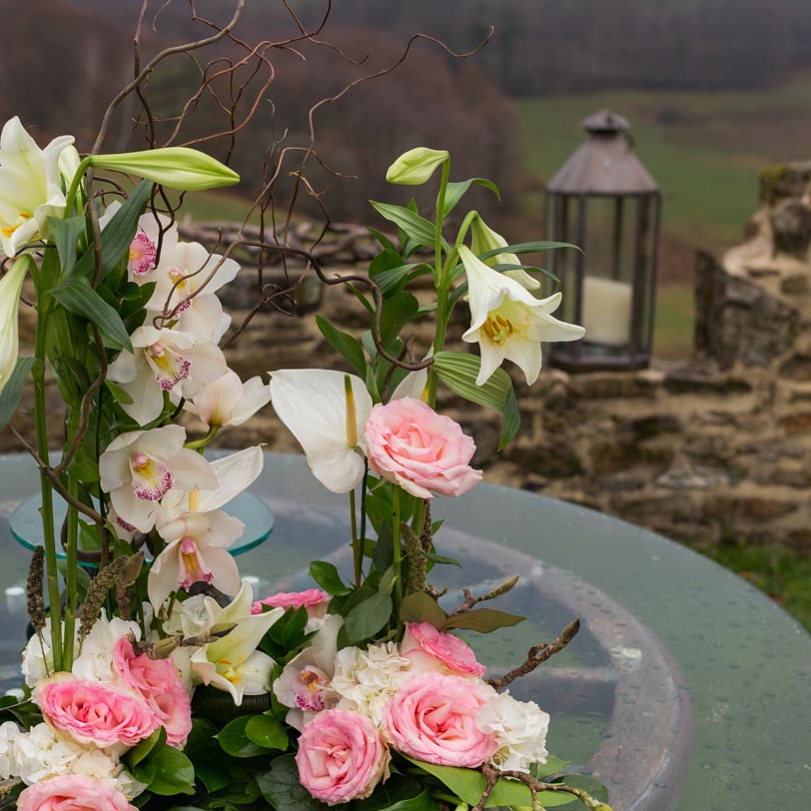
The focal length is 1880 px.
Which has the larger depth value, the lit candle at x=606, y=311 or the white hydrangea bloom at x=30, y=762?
The lit candle
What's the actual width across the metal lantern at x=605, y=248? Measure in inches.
About 7.7in
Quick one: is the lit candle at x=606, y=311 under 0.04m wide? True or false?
False
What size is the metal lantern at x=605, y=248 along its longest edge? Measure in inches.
About 18.1in
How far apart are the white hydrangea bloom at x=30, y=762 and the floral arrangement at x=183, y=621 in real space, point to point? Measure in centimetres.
About 17.5cm
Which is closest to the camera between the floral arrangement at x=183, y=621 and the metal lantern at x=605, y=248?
The floral arrangement
